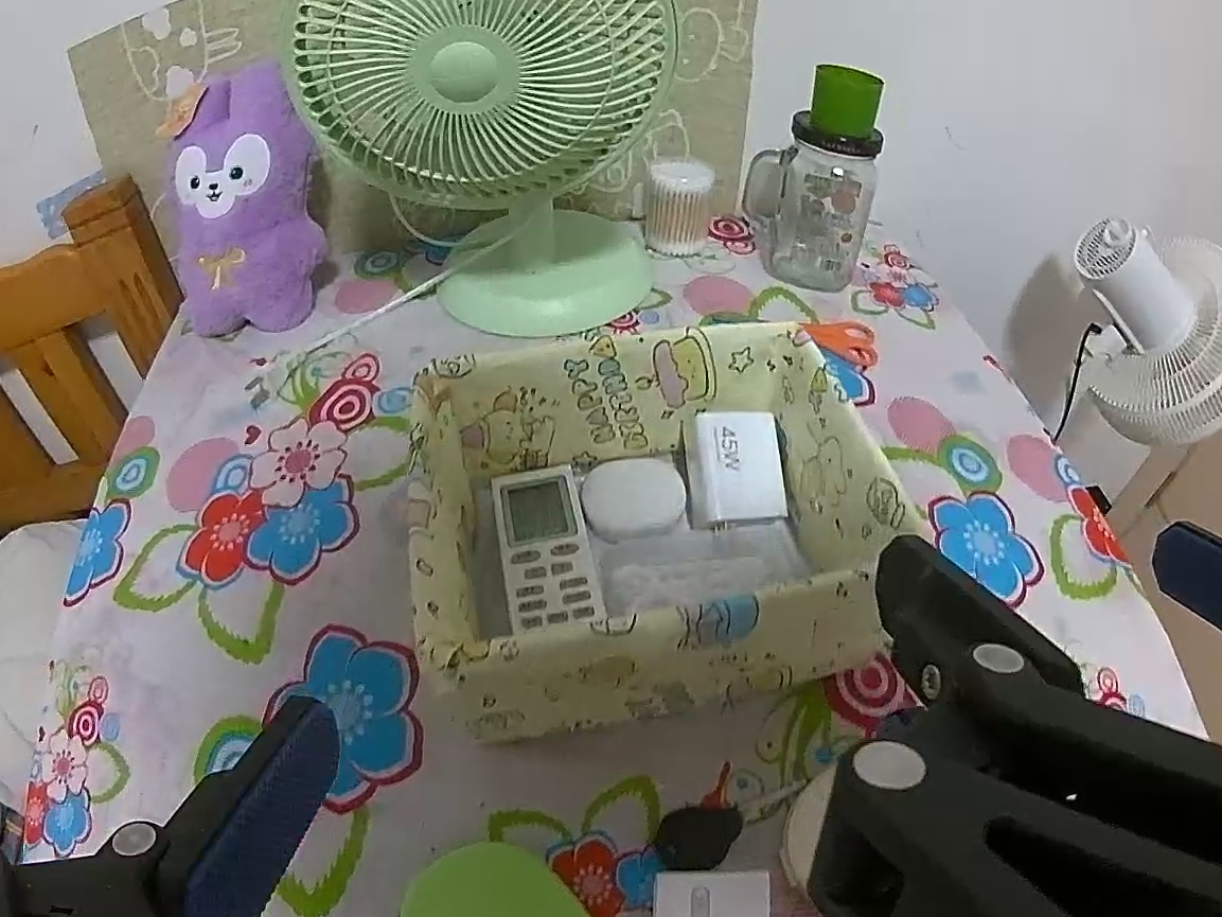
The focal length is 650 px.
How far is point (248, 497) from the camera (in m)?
0.372
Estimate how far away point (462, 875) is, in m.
0.241
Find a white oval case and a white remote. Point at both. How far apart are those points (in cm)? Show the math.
White oval case: pixel (634, 503), depth ≈ 33.8 cm
White remote: pixel (544, 545), depth ≈ 31.7 cm
Gap in the image plane ≈ 5.0 cm
Depth gap = 33.8 - 31.7 = 2.1 cm
Total distance = √(gap in the image plane² + depth gap²) = √(5.0² + 2.1²) = 5.4 cm
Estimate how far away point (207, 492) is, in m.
0.375
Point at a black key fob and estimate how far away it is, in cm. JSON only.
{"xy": [697, 836], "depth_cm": 25.5}
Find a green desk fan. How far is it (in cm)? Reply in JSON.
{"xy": [489, 94], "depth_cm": 27.9}
